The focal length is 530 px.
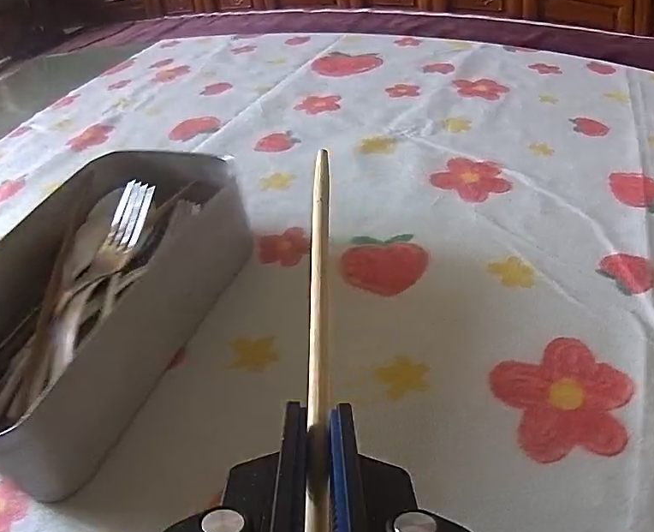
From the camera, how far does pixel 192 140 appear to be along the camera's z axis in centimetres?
45.3

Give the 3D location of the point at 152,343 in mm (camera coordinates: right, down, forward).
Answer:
(-82, 36, 238)

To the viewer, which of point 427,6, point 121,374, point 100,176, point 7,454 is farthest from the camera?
point 427,6

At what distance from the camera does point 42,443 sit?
176mm

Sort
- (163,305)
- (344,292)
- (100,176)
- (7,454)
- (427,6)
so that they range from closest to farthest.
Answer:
(7,454) < (163,305) < (344,292) < (100,176) < (427,6)

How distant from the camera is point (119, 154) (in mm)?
329

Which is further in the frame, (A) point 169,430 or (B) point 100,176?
(B) point 100,176

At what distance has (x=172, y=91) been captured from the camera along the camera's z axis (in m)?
0.569

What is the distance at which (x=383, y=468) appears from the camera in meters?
0.097

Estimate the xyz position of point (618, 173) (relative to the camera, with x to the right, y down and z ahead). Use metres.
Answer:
(0.215, -0.070, 0.343)

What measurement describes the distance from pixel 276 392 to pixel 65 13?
202.0cm

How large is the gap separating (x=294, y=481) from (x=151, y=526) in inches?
5.28

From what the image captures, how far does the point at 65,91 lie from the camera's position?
0.669m

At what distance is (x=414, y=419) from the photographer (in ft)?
0.708

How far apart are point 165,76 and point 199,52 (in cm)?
9.0

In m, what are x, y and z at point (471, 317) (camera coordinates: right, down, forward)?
(0.072, 0.025, 0.257)

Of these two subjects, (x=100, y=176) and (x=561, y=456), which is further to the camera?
(x=100, y=176)

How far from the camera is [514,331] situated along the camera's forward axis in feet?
0.803

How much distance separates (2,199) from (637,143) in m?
0.568

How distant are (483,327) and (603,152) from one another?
21.7 centimetres

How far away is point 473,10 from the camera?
3.680 feet

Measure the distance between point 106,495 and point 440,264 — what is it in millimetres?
208

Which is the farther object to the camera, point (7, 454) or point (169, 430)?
point (169, 430)
